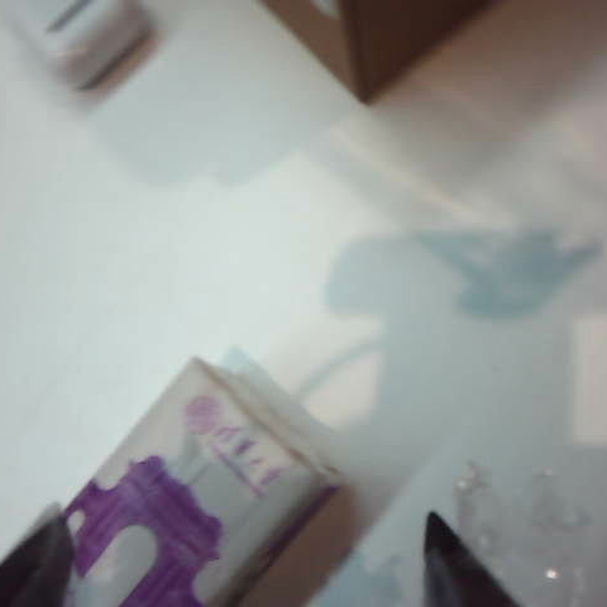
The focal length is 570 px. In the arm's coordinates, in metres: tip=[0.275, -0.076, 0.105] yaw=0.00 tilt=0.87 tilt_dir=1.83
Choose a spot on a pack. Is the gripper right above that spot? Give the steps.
Pack: pixel (202, 500)
Spot straight below the gripper: (346, 520)
Error right in the image ≈ -0.029 m
Error up in the image ≈ 0.005 m
Image right, in the arm's axes = (cos(yaw), sin(yaw)) = (cos(0.00), sin(0.00)) = (1.000, 0.000)
Image up, in the arm's axes = (-sin(yaw), cos(yaw)) = (0.000, 1.000)
Move = error right × image right + error up × image up = -0.029 × (1.000, 0.000) + 0.005 × (0.000, 1.000) = (-0.029, 0.005) m
Target = tip + move = (0.275, -0.076) + (-0.029, 0.005) = (0.246, -0.071) m
Length of the move = √((-0.029)² + 0.005²) = 0.029 m
Lined up (within 0.02 m)? 0.029 ≥ 0.02, so no
